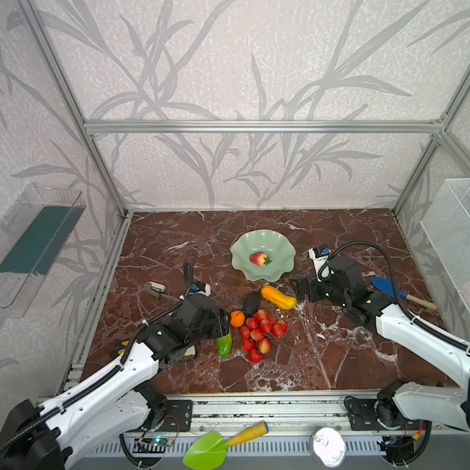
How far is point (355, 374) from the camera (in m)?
0.825
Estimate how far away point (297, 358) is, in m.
0.853
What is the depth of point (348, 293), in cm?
63.8
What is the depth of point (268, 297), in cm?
95.0
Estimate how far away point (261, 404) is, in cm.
78.5
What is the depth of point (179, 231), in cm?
117.0
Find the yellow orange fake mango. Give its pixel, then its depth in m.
(287, 303), 0.924 m
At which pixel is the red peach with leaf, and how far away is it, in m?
(261, 259), 1.030 m
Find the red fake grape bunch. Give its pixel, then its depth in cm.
(259, 330), 83.8 cm
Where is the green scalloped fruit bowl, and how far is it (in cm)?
(277, 247), 108.3 cm
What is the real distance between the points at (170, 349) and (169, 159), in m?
0.743
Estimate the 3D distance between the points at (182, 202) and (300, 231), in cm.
51.9
